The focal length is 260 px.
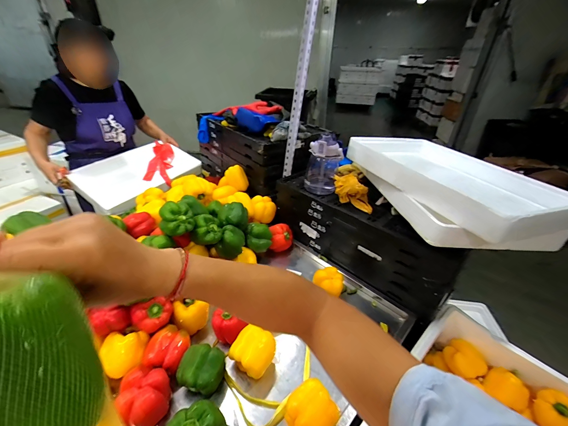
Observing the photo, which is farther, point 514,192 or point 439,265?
point 514,192

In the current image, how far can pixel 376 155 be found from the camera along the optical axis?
0.77 meters

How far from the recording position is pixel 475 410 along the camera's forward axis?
187mm

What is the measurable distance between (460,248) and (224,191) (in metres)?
0.79

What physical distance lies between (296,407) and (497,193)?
805 millimetres

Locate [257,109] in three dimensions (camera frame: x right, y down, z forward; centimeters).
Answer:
(-12.0, -46.4, 117.3)

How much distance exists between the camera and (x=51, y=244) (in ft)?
0.57

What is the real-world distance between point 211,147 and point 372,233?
0.91m

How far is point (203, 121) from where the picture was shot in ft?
4.09

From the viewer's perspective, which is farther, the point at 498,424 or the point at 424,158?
the point at 424,158

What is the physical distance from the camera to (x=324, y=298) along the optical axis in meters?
0.32

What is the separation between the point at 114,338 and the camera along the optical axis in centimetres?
56.2

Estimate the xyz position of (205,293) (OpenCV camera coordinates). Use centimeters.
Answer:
(-7.7, 7.9, 25.7)

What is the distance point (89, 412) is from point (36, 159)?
1.55 metres

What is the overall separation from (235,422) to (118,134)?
1.48 m

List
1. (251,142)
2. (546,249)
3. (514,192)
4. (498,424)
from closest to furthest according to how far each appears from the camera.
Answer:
(498,424), (546,249), (514,192), (251,142)

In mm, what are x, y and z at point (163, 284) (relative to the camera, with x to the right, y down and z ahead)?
(-106, 62, 231)

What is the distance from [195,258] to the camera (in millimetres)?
267

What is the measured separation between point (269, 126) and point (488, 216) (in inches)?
31.54

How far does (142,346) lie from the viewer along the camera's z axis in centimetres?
58.0

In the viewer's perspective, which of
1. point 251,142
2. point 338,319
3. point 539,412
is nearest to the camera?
point 338,319

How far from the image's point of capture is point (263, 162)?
3.132 ft
